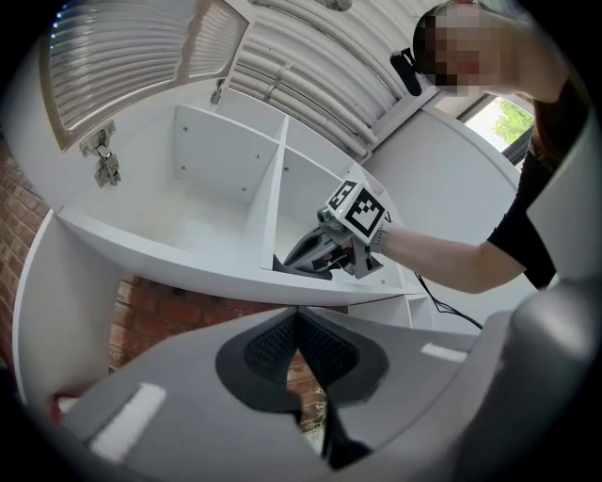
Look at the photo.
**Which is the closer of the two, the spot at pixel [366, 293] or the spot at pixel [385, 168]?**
the spot at pixel [366, 293]

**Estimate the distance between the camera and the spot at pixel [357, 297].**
0.294 meters

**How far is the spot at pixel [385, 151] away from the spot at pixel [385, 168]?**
0.237 meters

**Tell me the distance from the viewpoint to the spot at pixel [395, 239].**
0.221 meters

